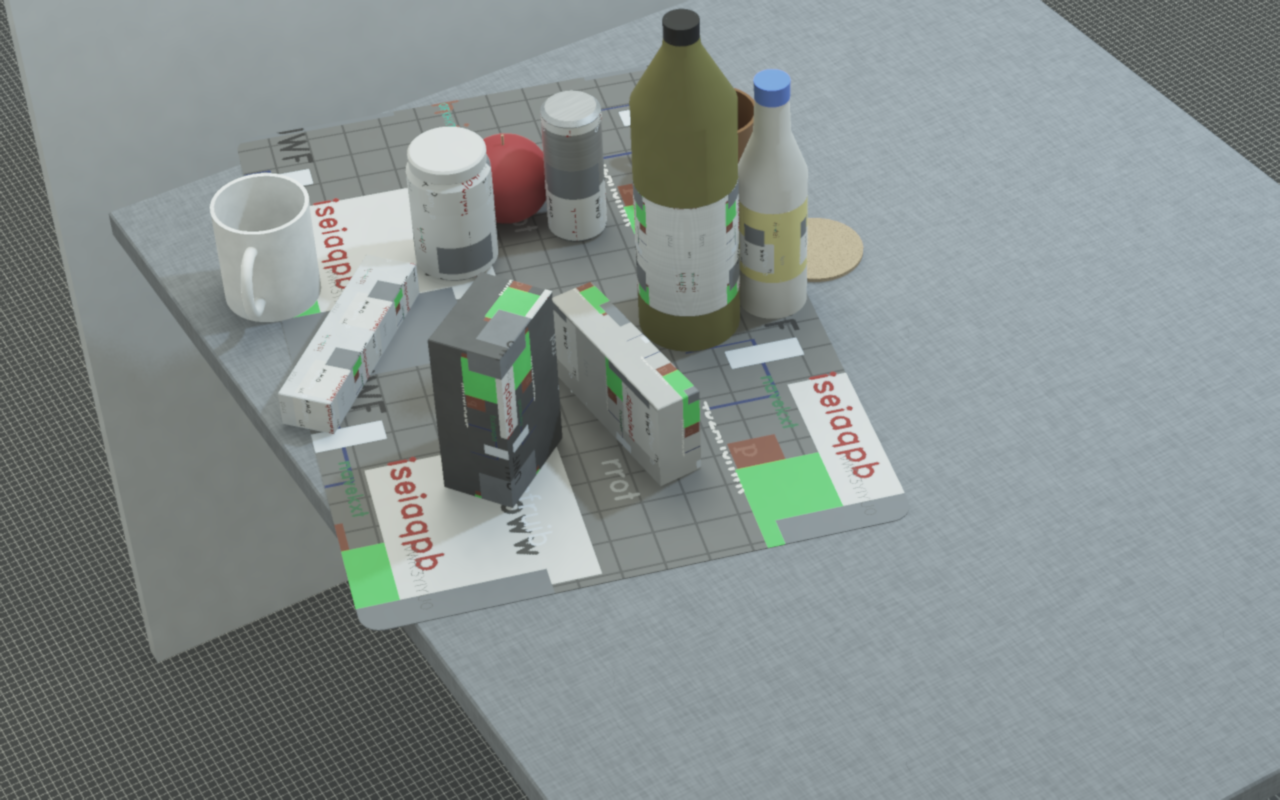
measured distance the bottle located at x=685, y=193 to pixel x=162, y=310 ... 0.79 metres.
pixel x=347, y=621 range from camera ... 3.14 metres.
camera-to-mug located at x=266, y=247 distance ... 2.33 metres.
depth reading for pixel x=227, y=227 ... 2.33 metres.
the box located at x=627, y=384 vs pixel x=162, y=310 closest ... The box located at x=627, y=384.
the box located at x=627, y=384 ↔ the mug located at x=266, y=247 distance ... 0.36 metres.
